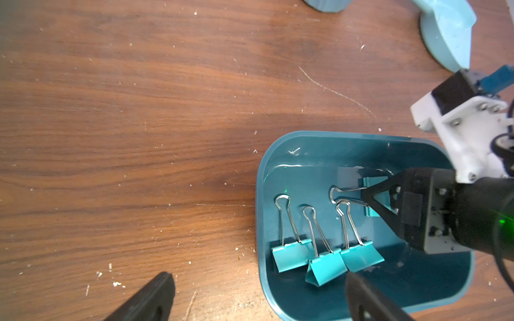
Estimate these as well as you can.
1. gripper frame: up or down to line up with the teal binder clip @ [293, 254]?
down
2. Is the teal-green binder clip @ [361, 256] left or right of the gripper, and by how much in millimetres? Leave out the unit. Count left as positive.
-131
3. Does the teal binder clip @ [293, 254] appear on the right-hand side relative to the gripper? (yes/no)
Yes.
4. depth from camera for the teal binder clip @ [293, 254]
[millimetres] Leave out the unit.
209
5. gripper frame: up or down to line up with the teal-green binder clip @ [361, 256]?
down
